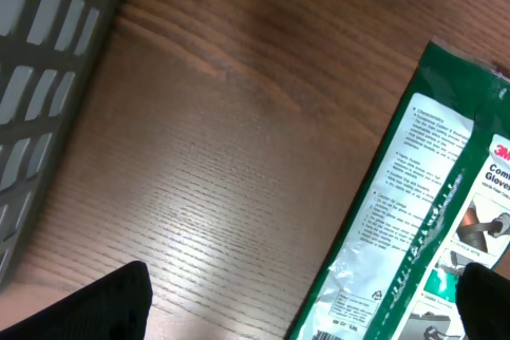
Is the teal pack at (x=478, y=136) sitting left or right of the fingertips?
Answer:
right
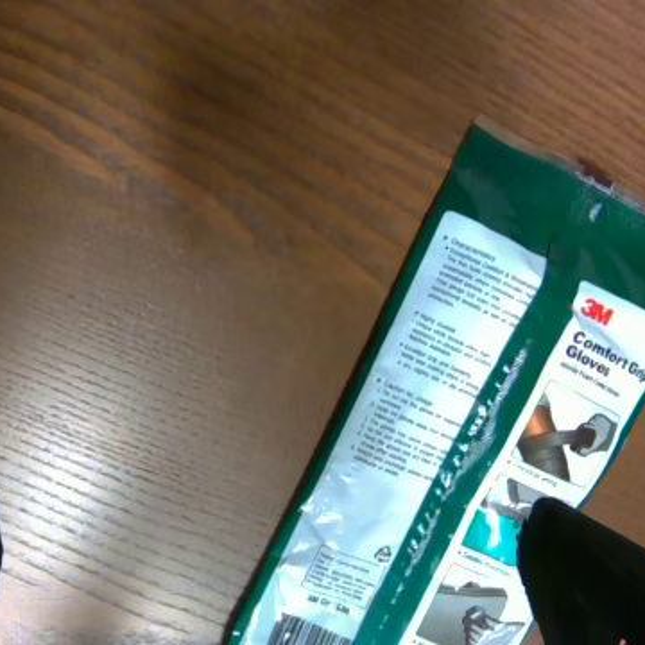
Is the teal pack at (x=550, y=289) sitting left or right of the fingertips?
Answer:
right
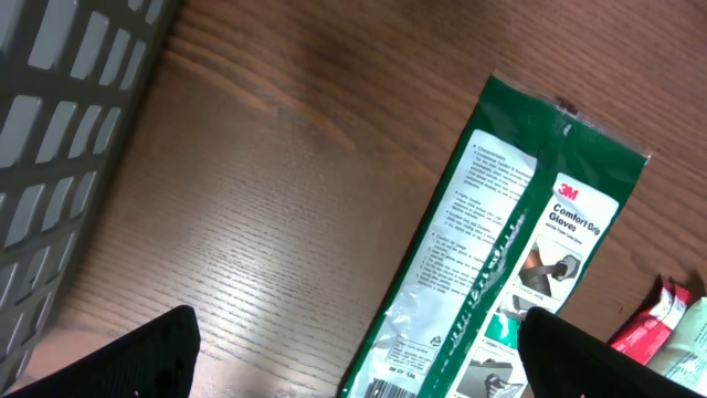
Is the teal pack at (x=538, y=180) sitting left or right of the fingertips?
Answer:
right
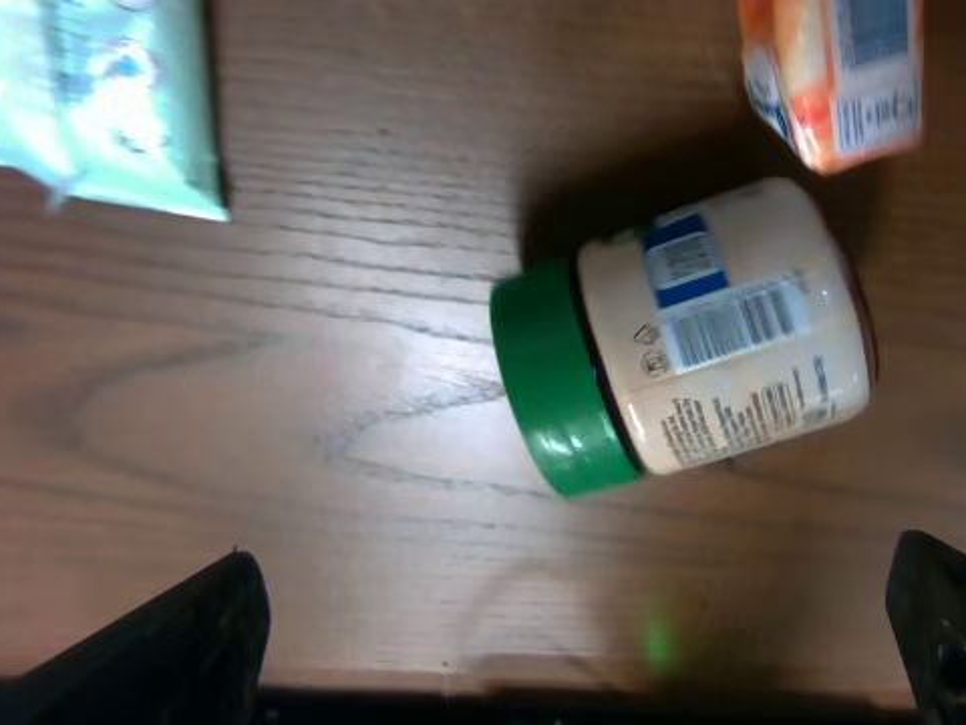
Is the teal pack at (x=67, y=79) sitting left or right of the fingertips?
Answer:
left
